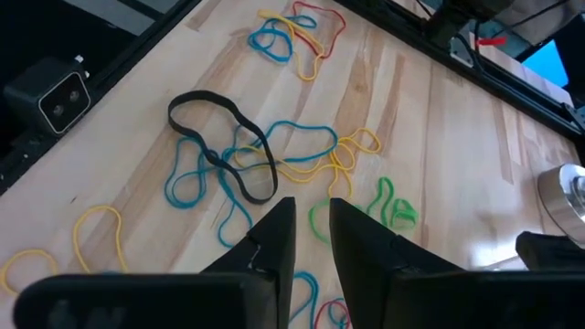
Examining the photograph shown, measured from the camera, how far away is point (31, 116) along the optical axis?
0.736 feet

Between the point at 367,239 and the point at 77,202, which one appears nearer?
the point at 367,239

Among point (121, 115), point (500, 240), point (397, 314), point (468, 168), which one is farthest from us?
point (468, 168)

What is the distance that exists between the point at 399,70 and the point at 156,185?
16.43 inches

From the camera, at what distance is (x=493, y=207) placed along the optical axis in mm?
418

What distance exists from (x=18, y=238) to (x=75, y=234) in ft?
0.113

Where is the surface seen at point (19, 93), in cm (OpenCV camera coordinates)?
(-19.6, -5.0, 21.3)

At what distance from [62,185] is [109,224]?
51 mm

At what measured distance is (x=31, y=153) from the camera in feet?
0.799

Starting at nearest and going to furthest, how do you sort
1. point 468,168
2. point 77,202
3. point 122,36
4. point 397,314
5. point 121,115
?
point 397,314, point 77,202, point 121,115, point 122,36, point 468,168

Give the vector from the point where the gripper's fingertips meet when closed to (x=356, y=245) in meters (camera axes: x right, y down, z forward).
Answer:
(0.007, 0.004, -0.029)

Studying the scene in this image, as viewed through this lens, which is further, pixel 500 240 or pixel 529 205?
pixel 529 205

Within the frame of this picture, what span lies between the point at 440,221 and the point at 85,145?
395mm

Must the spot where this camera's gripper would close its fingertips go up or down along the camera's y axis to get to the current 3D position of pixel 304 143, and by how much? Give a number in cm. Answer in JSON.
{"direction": "up", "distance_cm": 4.2}

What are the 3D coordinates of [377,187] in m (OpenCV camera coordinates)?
(0.105, 0.030, 0.360)

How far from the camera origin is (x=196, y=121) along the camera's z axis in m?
0.314

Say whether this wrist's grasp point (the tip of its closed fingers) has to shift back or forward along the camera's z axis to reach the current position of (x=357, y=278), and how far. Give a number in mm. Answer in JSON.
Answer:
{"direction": "back", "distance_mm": 29}

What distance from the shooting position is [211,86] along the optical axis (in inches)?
13.49

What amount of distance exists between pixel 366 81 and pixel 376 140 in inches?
4.15

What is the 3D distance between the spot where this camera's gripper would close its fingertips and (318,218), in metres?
0.207

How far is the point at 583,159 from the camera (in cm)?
57.7

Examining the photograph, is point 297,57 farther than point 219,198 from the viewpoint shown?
Yes

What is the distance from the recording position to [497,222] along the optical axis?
16.05 inches

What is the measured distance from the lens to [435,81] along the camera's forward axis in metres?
0.521

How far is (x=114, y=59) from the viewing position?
312 millimetres

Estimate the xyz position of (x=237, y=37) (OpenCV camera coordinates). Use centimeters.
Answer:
(-7.2, -16.8, 39.6)

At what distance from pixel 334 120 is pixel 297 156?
0.084 meters
